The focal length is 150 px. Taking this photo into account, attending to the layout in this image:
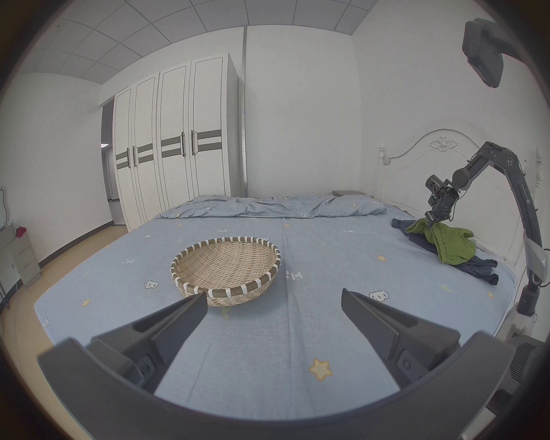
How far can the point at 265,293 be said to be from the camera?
1.097ft

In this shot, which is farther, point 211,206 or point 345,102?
point 345,102

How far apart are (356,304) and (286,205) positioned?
869 mm

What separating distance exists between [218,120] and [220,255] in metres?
1.288

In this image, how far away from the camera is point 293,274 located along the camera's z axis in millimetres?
400

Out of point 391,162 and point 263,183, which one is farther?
point 263,183

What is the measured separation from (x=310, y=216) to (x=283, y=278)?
0.546m

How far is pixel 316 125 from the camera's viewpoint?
1.646m

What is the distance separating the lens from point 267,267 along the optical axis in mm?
382

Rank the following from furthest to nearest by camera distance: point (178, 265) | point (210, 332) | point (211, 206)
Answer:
point (211, 206) > point (178, 265) > point (210, 332)

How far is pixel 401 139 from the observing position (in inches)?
37.59

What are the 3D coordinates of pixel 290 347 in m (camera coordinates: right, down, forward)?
(0.027, 0.222, 0.209)

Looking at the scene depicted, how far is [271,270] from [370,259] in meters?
0.371

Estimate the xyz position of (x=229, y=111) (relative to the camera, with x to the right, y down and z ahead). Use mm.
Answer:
(-447, -1063, 1225)

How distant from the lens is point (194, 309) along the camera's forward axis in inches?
2.88

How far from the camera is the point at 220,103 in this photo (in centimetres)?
110.6

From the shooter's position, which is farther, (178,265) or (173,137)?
(173,137)

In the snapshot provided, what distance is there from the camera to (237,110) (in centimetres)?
153.4

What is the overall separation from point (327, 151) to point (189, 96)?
1.688m

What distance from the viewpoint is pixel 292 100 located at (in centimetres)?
154.3

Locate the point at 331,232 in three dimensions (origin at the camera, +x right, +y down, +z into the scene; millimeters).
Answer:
(261, 57, 665)

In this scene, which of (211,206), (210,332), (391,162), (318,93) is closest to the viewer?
(210,332)

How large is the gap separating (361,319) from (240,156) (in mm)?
1935
